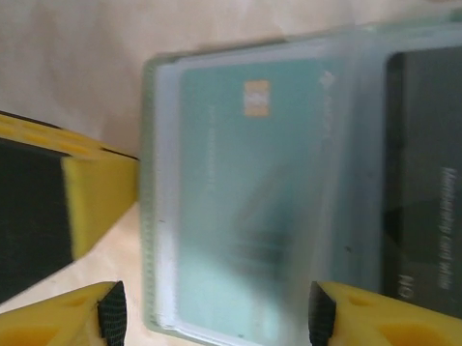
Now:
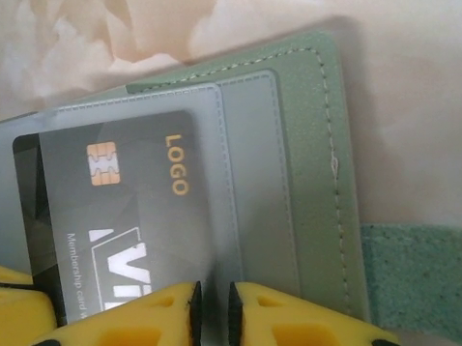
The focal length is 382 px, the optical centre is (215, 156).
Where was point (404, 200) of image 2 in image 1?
out of view
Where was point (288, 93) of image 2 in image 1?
out of view
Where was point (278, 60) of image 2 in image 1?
out of view
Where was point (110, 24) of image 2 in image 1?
out of view
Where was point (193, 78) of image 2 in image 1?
out of view
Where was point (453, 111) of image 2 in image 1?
out of view
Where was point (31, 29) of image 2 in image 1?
out of view
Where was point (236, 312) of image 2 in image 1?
on the gripper
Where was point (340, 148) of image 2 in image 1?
out of view
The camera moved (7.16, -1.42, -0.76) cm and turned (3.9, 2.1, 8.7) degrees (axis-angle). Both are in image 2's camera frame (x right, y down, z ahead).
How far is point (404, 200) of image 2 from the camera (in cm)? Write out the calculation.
Same point in image 1: out of view, so can't triangulate
Depth ~ 7.8 cm
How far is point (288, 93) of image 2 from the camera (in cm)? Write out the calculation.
Same point in image 1: out of view, so can't triangulate
Depth ~ 8.3 cm
